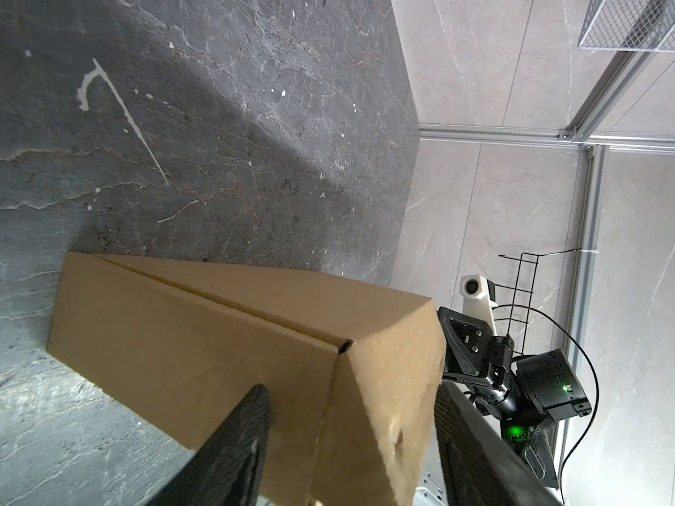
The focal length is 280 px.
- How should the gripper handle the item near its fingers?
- It should grasp the cardboard box by opposite sides with gentle, even pressure so as not to crush it.
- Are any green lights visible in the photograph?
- Yes, green lights are visible on the black device at the right.
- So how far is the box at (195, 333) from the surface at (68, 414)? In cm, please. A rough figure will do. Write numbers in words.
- Thirteen centimetres
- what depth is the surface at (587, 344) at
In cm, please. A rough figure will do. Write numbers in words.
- Sixty-seven centimetres
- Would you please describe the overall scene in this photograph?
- A brown cardboard box rests on a scuffed, dark grey surface, with two black gripper fingers at the lower edge of the view. To the right, a black robotic device with green lights and a white camera-like part stands before pale, marble-patterned panels with metal framing. A wire basket is partly visible in the upper right corner.
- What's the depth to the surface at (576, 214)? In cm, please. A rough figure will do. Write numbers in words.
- Seventy-one centimetres
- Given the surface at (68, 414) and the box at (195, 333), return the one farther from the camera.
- The surface at (68, 414)
